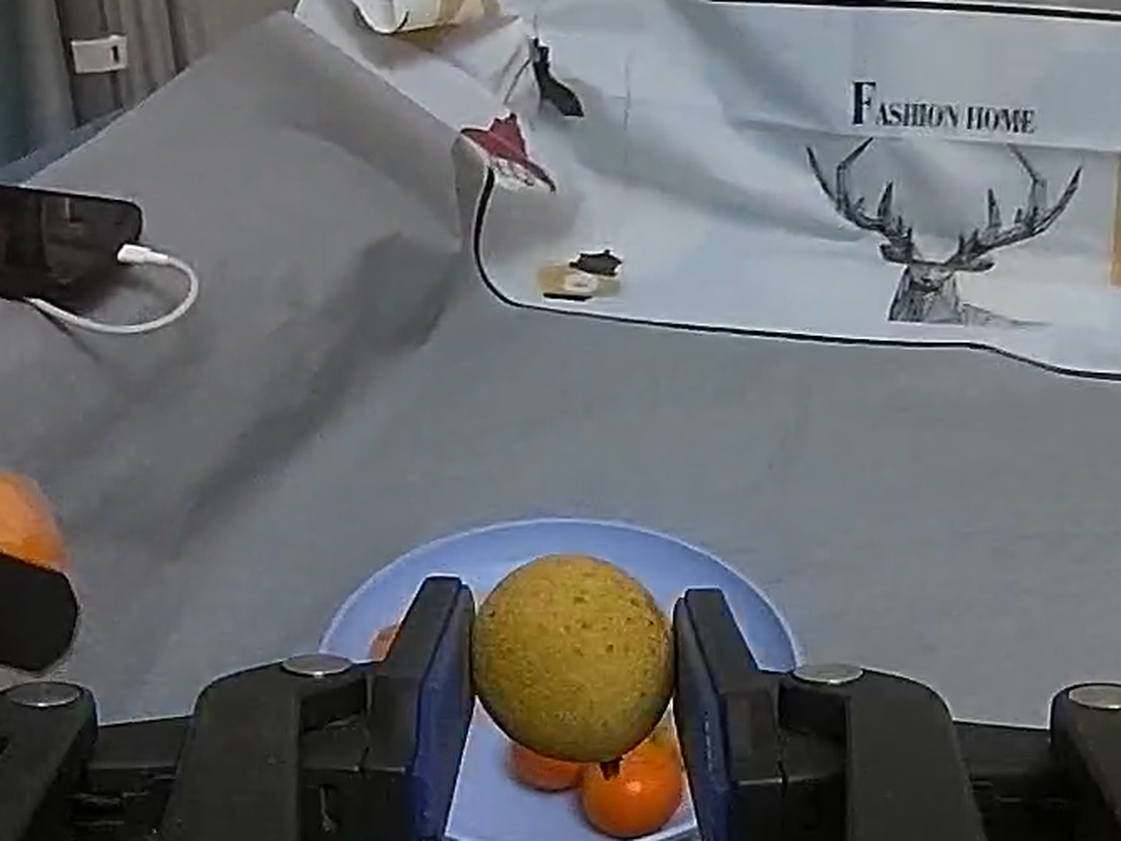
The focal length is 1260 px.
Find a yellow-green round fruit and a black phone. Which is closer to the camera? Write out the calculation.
Yellow-green round fruit: at (573, 645), depth ~ 12.4 cm
Black phone: at (32, 244), depth ~ 52.1 cm
Comparison: 12.4 < 52.1
Closer to the camera: yellow-green round fruit
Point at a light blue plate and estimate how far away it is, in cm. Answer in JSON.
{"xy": [499, 820], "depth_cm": 44.6}
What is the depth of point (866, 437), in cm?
68.0
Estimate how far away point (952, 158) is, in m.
0.821
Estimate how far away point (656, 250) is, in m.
0.879
